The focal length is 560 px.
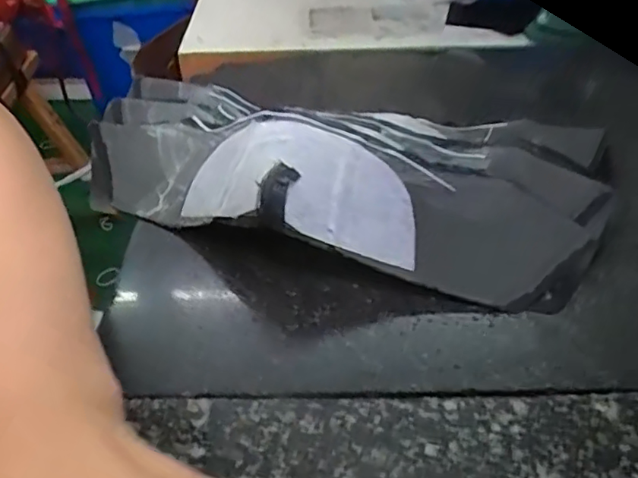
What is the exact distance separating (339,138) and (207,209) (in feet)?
0.276

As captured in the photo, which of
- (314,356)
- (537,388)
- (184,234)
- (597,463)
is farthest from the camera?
(184,234)

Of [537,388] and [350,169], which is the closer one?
[537,388]

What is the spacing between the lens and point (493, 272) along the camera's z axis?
0.286 m

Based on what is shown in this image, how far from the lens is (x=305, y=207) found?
27.6 cm

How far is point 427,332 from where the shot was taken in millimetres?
275

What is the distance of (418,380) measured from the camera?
0.258 meters

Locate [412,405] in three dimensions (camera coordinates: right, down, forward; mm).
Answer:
(41, 73, 246)

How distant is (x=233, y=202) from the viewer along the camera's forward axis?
294mm

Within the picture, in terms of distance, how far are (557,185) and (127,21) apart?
145.6 centimetres

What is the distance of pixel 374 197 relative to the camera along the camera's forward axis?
0.928 ft

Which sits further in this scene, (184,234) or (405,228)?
(184,234)

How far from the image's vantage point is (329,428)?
240mm

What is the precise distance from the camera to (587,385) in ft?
0.812

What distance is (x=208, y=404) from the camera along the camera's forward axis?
0.253 m

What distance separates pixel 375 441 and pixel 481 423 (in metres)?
0.045

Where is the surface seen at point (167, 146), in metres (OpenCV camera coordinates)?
(-0.100, -0.061, 0.371)

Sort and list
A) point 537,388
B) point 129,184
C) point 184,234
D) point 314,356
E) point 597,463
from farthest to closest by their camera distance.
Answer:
point 129,184 → point 184,234 → point 314,356 → point 537,388 → point 597,463

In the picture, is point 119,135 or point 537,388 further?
point 119,135

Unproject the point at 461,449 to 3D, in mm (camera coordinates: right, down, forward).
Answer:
(58, 86, 229)

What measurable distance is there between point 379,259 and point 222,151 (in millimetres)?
112

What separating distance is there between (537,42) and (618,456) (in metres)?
0.385

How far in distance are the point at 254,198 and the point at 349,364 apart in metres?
0.094
